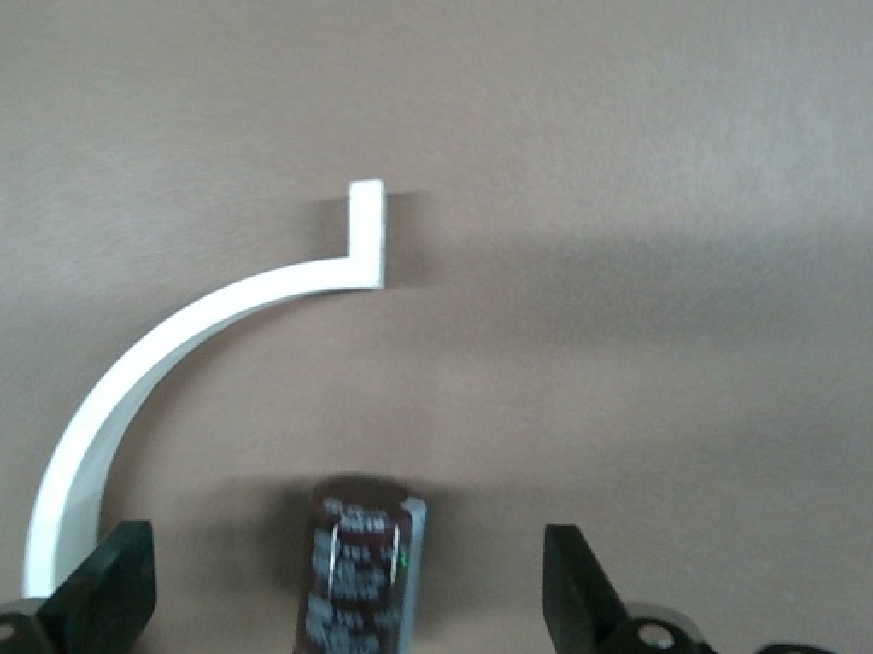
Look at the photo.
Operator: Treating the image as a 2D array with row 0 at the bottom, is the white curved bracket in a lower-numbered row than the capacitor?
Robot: no
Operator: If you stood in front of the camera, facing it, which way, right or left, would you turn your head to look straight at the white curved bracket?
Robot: right
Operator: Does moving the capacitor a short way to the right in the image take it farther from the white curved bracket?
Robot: yes
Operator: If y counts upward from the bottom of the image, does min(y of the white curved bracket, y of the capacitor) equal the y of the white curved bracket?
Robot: no
